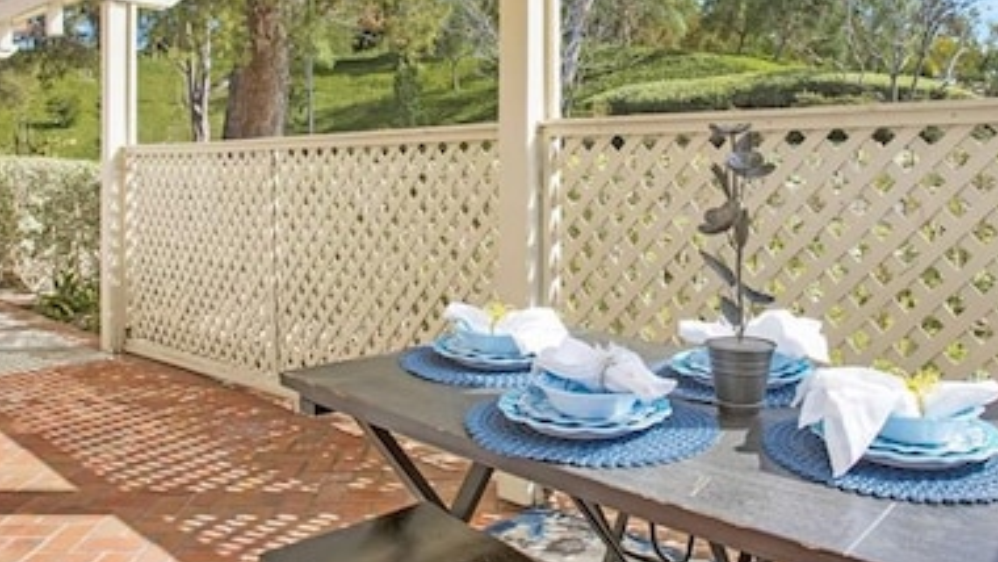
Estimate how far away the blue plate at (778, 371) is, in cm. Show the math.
Edges: (664, 365), (809, 372)
Physical size ≈ 31.9 cm
Apparent size = sqrt((809 - 664)^2 + (372 - 365)^2) = 145 px
Focal length ≈ 880 px
Distance from the camera = focal length * physical size / apparent size = 880 * 31.9 / 145 = 193.6 cm
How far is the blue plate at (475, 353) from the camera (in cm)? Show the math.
Edges: (430, 346), (532, 357)
Physical size ≈ 23.3 cm
Apparent size = sqrt((532 - 430)^2 + (357 - 346)^2) = 103 px
Distance from the camera = focal length * physical size / apparent size = 880 * 23.3 / 103 = 199.1 cm
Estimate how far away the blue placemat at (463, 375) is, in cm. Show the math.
Edges: (399, 354), (525, 380)
Physical size ≈ 28.7 cm
Apparent size = sqrt((525 - 399)^2 + (380 - 354)^2) = 129 px
Distance from the camera = focal length * physical size / apparent size = 880 * 28.7 / 129 = 195.8 cm
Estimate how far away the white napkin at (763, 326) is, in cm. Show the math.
Edges: (677, 323), (829, 346)
Physical size ≈ 33.3 cm
Apparent size = sqrt((829 - 677)^2 + (346 - 323)^2) = 154 px
Distance from the camera = focal length * physical size / apparent size = 880 * 33.3 / 154 = 190.3 cm
